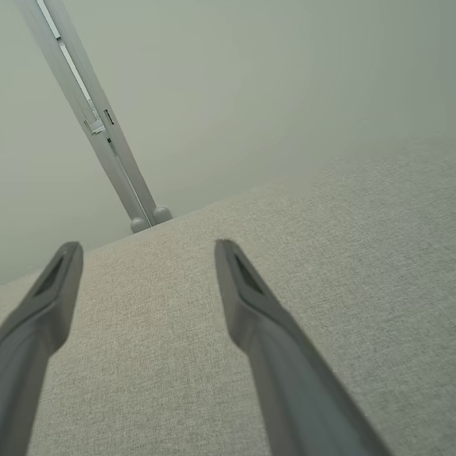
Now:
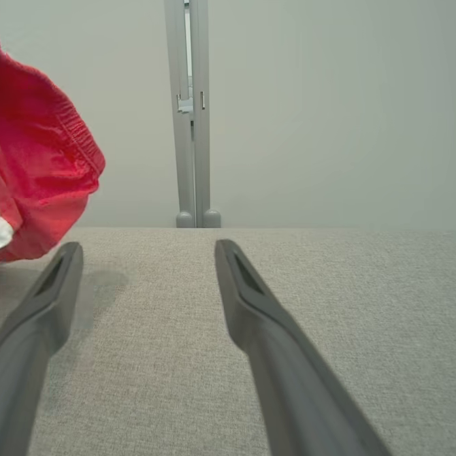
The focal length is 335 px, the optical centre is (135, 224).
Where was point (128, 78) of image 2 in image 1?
[36, 122]
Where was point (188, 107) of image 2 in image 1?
[100, 127]
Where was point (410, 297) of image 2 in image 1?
[305, 228]
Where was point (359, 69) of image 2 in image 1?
[227, 42]
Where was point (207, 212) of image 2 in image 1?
[156, 210]
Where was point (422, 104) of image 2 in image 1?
[294, 50]
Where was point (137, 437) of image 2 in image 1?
[97, 435]
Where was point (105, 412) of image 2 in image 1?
[70, 425]
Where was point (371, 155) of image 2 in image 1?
[271, 109]
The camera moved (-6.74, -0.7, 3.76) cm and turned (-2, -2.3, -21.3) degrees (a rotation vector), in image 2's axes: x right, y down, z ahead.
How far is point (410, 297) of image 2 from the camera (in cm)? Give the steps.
Same point in image 1: (305, 228)
Lens distortion: too large to triangulate
Depth ≈ 27.5 cm
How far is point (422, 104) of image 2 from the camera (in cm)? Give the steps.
Same point in image 1: (294, 50)
Lens distortion: too large to triangulate
Depth ≈ 54.1 cm
